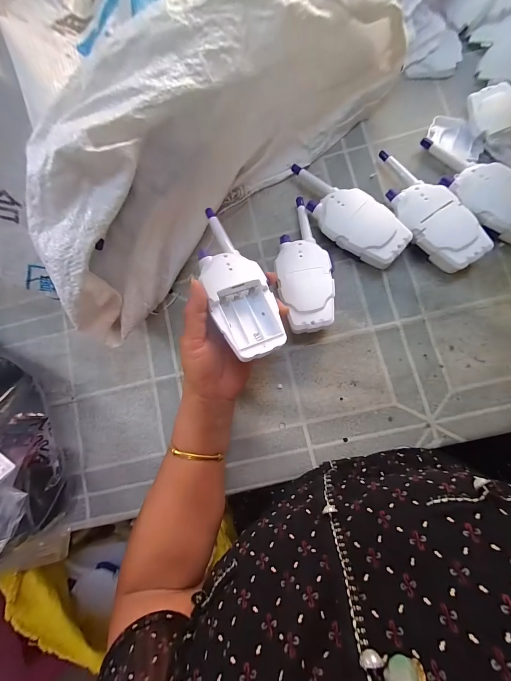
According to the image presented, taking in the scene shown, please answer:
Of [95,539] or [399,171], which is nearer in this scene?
[399,171]

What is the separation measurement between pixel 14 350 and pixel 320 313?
15.28 inches

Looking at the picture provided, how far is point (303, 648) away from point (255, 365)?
9.33 inches

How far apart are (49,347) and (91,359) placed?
0.058m

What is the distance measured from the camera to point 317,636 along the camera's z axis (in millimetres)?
164

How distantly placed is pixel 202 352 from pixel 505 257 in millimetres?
364

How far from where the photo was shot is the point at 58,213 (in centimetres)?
21.1

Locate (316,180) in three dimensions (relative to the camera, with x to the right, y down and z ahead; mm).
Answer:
(74, -194, 353)

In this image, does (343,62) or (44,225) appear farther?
(343,62)

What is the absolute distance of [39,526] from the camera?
0.959 feet

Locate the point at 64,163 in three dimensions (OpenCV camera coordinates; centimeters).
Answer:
(-12.6, -11.7, 19.2)

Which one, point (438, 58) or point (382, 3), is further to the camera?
point (438, 58)

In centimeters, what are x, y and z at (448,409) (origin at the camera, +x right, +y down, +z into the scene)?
(21.3, 7.6, 32.2)

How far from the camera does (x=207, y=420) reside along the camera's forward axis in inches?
11.41

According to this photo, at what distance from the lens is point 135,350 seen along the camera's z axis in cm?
36.9

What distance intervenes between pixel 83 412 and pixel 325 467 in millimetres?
295

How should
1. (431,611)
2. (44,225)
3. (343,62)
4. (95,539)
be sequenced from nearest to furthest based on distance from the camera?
(431,611) → (44,225) → (343,62) → (95,539)

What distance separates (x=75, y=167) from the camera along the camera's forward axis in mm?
196

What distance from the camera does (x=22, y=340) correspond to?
38.4 centimetres

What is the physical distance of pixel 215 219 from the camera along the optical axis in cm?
30.5

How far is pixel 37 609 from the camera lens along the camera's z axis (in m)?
0.395

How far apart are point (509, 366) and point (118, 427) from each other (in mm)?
455

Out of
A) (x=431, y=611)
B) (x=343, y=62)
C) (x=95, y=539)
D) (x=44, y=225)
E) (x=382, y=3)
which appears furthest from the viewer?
(x=95, y=539)
